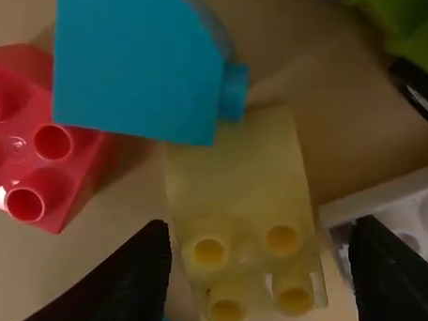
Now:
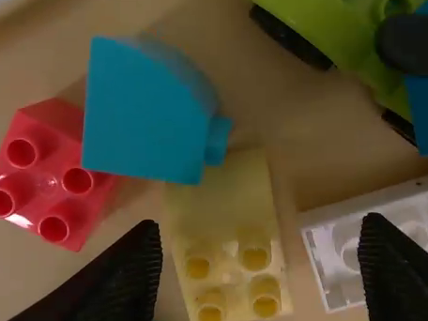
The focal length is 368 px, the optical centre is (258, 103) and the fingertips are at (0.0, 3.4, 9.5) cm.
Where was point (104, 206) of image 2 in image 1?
[90, 176]
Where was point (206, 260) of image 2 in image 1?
[220, 243]
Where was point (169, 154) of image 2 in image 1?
[170, 104]
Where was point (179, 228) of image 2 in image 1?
[186, 204]
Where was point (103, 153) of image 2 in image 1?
[81, 102]
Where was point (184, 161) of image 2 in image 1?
[192, 115]
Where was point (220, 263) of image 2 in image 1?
[237, 246]
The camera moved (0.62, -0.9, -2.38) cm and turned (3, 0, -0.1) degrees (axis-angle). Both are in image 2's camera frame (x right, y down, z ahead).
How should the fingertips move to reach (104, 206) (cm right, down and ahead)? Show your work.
Match in image 1: (90, 176)
Lens distortion: small
With the camera's turn undone = (90, 176) rotated by (-3, 0, 0.1) degrees = (88, 196)
Parallax in x = 88 - 104 = -16 px
Pixels from centre = 88 - 258 = -170 px
Depth = (focal length * move right - pixels from centre * move ahead) / parallax = (368 * 0.62 - (-170) * (-2.38)) / (-16) = (228.16 - 404.6) / (-16) = -176.44 / (-16) = 11.0 cm
Right of the camera = (x - centre x) * depth / focal length = (104 - 258) * 11.0 / 368 = -4.6 cm
Down from the camera = (y - centre y) * depth / focal length = (206 - 103) * 11.0 / 368 = 3.1 cm
From the fingertips = (right, down, depth) - fingertips = (-4.6, 3.1, 11.0) - (0.0, 3.4, 9.5) = (-4.6, -0.3, 1.5) cm
Would closing now pinch that exact spot? no
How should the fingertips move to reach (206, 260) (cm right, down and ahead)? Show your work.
Match in image 1: (220, 243)
Lens distortion: small
With the camera's turn undone = (220, 243) rotated by (-3, 0, 0.1) degrees = (219, 265)
Parallax in x = 219 - 206 = 13 px
Pixels from centre = 219 - 258 = -39 px
Depth = (focal length * move right - pixels from centre * move ahead) / parallax = (368 * 0.62 - (-39) * (-2.38)) / 13 = (228.16 - 92.82) / 13 = 135.34 / 13 = 10.4 cm
Right of the camera = (x - centre x) * depth / focal length = (206 - 258) * 10.4 / 368 = -1.5 cm
Down from the camera = (y - centre y) * depth / focal length = (260 - 103) * 10.4 / 368 = 4.4 cm
From the fingertips = (right, down, depth) - fingertips = (-1.5, 4.4, 10.4) - (0.0, 3.4, 9.5) = (-1.5, 1.0, 0.9) cm
Would closing now pinch that exact spot? maybe
